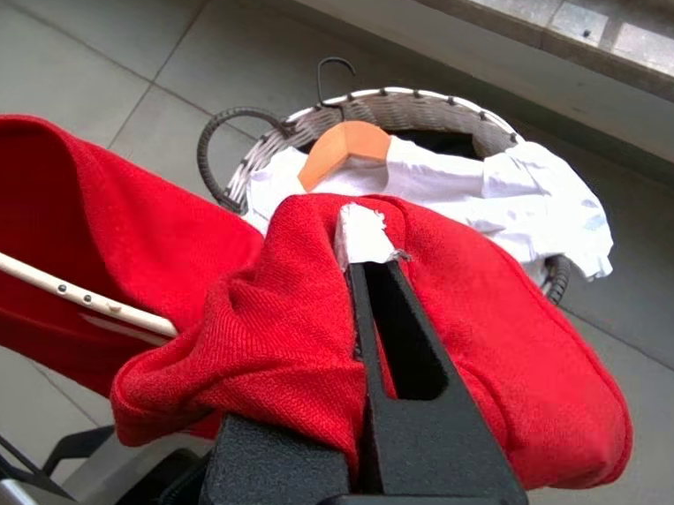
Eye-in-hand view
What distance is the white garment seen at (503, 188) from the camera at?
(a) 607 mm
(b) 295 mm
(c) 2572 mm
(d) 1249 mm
a
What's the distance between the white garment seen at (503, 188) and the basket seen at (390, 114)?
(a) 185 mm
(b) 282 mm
a
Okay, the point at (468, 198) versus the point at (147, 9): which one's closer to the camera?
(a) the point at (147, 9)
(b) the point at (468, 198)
b
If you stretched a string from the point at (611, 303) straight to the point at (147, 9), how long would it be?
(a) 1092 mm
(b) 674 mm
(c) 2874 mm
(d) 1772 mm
a
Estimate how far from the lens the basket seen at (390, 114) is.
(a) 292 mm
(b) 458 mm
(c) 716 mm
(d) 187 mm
c
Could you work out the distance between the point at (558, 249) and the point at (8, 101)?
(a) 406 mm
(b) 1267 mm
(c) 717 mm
b
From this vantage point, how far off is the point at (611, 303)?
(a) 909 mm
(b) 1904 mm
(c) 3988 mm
a
